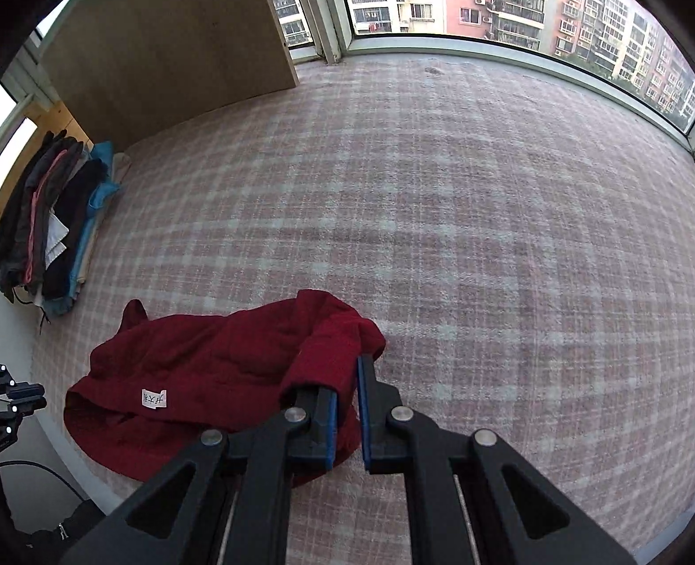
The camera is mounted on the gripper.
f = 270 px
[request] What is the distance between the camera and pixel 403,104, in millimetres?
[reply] It's 250 millimetres away.
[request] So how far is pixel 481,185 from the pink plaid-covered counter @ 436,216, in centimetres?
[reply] approx 5.4 centimetres
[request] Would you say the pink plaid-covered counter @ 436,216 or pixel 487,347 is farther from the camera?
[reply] The pink plaid-covered counter @ 436,216, it's more distant.
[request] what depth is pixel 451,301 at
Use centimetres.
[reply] Pixel 451,301 sits about 17.1 centimetres away.
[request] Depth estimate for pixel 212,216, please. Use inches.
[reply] I'd estimate 9.5 inches.
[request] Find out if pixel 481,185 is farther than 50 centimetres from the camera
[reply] nope
